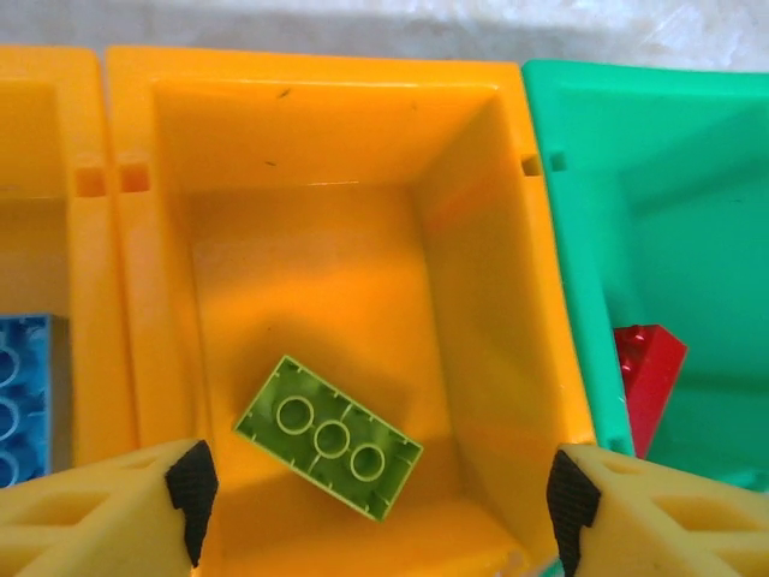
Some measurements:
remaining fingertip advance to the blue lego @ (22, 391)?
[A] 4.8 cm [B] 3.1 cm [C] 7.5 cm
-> A
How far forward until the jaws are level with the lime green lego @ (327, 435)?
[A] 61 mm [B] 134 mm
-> A
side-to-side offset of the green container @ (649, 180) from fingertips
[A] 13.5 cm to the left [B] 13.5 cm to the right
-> B
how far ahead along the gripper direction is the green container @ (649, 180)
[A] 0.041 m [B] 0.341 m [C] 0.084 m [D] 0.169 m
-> D
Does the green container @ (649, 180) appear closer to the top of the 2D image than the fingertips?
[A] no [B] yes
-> B
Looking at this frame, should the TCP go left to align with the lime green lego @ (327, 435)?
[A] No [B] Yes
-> B
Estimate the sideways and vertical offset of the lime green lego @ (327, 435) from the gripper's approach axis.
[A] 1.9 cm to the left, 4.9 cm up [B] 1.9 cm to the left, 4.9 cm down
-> B
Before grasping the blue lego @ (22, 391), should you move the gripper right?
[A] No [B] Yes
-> A
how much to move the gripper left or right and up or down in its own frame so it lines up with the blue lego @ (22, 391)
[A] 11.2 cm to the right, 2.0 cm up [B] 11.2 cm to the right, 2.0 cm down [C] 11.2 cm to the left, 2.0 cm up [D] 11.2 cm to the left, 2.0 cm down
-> D
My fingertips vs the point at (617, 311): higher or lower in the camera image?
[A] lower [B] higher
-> A
